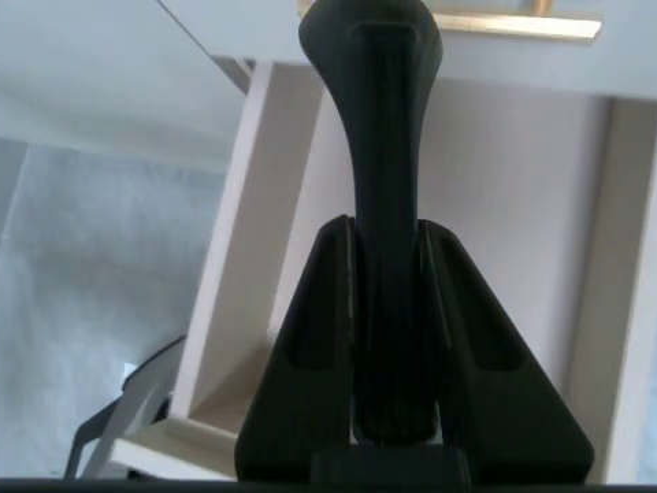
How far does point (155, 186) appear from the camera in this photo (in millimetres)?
1067

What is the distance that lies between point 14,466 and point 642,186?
4.554 feet

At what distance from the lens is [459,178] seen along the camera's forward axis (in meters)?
0.509

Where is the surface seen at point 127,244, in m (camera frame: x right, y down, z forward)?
(-0.468, -0.005, 1.075)

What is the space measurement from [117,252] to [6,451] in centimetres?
56.0

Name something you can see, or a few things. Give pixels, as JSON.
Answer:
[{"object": "black utensil", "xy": [372, 82]}]

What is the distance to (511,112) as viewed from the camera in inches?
19.23

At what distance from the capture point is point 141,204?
107.4 cm

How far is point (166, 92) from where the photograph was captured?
530 mm

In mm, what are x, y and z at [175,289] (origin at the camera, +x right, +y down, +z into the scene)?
(-343, 97, 1032)

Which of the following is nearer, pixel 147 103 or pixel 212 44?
pixel 212 44

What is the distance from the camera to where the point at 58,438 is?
42.82 inches

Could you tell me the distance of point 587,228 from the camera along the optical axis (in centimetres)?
44.8

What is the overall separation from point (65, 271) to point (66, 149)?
0.983 ft

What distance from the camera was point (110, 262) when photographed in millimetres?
1082

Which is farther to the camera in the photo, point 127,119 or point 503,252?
point 127,119

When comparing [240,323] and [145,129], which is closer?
[240,323]

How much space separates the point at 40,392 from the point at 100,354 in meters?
0.191
